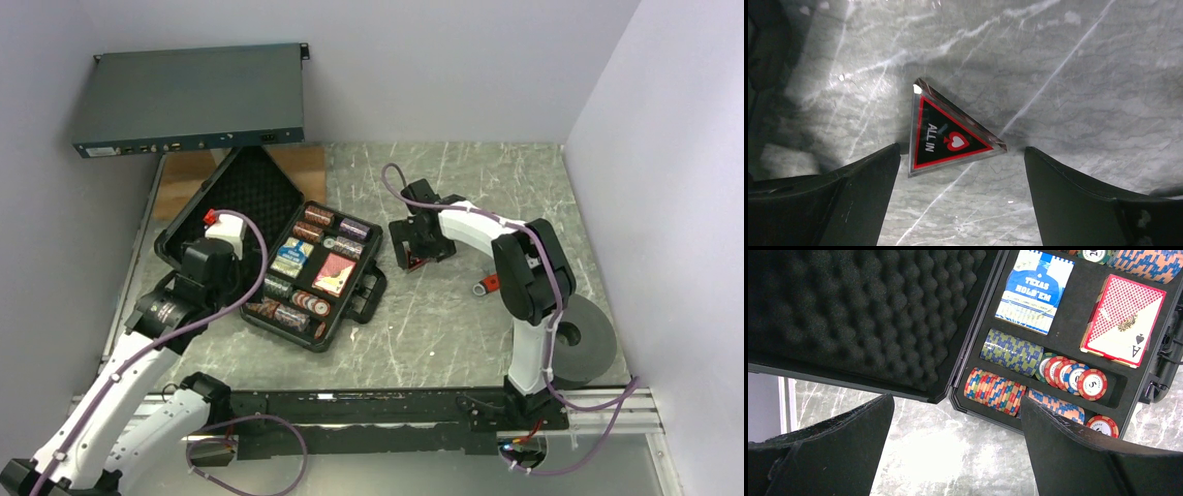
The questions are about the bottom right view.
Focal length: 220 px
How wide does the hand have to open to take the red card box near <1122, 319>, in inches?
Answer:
2.6 inches
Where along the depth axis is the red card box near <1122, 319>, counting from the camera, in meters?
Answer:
0.248 meters
